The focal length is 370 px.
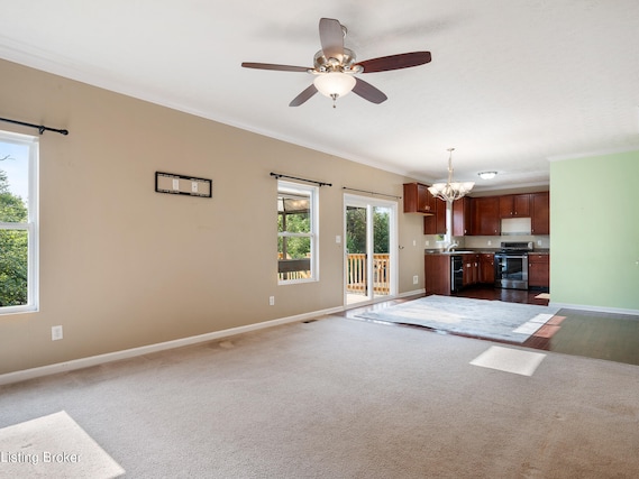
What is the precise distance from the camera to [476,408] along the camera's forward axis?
2.51m

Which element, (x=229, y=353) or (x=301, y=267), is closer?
(x=229, y=353)

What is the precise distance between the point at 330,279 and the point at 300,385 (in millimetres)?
3079

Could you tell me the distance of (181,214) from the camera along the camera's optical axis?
4007 millimetres

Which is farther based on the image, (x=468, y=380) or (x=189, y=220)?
(x=189, y=220)

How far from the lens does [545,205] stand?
8739mm

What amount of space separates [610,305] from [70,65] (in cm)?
760

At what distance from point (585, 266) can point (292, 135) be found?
16.7ft

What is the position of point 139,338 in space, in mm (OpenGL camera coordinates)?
(-1782, -979, -3655)

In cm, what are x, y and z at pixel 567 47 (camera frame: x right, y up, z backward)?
(190, 147, -286)

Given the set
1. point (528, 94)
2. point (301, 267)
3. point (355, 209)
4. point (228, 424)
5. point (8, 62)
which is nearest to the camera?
point (228, 424)

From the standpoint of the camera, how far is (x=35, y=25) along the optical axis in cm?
257

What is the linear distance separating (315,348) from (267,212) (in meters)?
1.94

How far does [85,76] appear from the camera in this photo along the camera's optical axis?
10.8ft

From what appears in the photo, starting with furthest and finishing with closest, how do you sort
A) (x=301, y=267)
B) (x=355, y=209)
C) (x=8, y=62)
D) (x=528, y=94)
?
(x=355, y=209) → (x=301, y=267) → (x=528, y=94) → (x=8, y=62)

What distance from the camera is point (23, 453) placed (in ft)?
6.47

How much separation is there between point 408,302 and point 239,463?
5.33 m

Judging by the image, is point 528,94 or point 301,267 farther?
point 301,267

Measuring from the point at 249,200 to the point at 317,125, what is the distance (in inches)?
50.6

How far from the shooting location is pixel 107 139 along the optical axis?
3.46 meters

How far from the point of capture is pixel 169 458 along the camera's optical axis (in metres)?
1.92

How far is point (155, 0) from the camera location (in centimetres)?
231

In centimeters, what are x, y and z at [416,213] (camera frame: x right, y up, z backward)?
(205, 55, -792)
